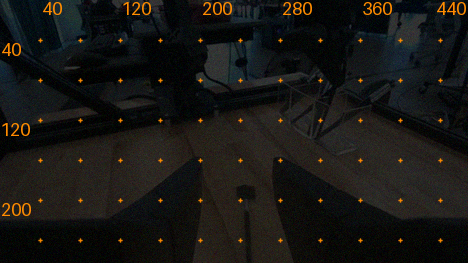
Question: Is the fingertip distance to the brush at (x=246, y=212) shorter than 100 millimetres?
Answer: No

